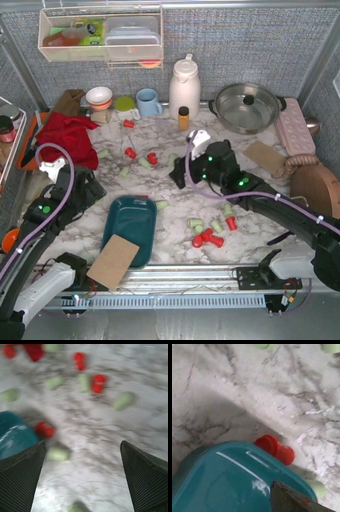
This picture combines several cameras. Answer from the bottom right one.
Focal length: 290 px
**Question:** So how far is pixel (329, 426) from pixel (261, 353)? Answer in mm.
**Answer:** 136 millimeters

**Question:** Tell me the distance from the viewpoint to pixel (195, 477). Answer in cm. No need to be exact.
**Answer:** 31 centimeters

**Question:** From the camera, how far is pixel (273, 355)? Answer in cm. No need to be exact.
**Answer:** 35 centimeters

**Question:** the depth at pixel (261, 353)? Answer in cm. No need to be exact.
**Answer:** 34 centimeters

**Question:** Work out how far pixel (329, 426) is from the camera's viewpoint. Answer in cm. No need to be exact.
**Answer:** 40 centimeters

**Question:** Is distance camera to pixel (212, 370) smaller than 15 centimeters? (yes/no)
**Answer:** No

